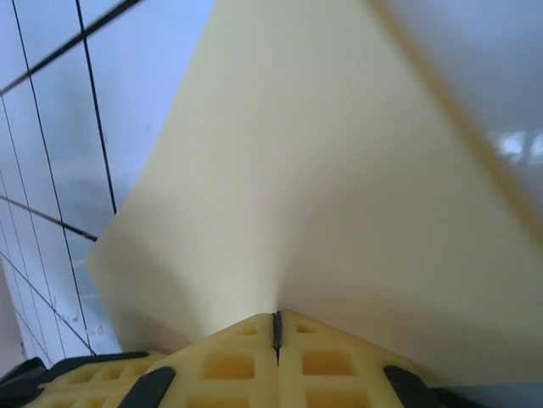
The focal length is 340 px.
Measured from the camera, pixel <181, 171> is 11 cm away.
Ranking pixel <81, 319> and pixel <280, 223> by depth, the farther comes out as pixel <81, 319>.
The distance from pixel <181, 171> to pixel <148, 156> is 2 cm.
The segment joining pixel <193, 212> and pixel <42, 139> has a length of 17 cm.
